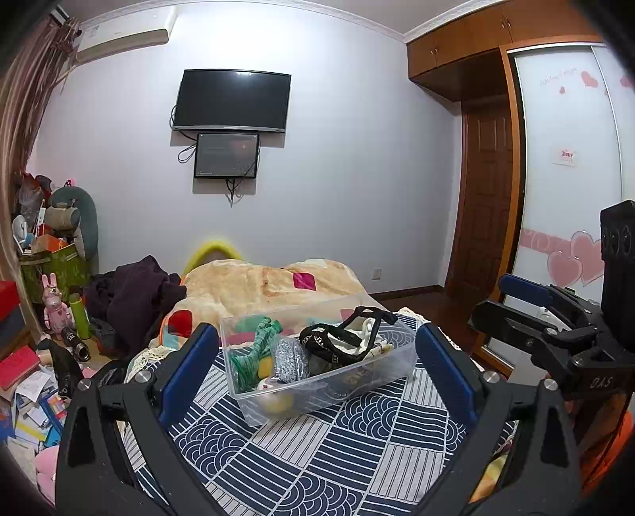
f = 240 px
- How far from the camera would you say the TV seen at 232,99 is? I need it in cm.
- About 123.8 cm
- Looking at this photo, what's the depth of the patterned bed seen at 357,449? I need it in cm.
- About 21.5 cm
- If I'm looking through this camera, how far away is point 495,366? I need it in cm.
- About 109.8 cm
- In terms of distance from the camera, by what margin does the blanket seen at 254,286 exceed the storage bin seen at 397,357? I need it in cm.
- About 52.5 cm
